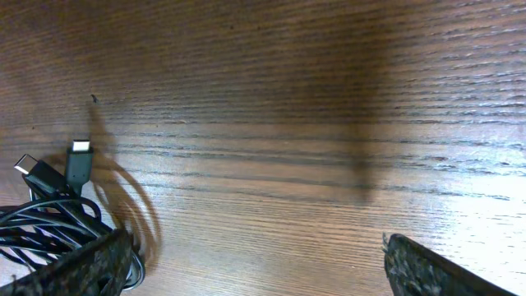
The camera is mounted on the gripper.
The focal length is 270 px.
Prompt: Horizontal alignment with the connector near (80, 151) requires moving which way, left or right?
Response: left

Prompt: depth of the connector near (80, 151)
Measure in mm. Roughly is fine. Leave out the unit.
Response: 148

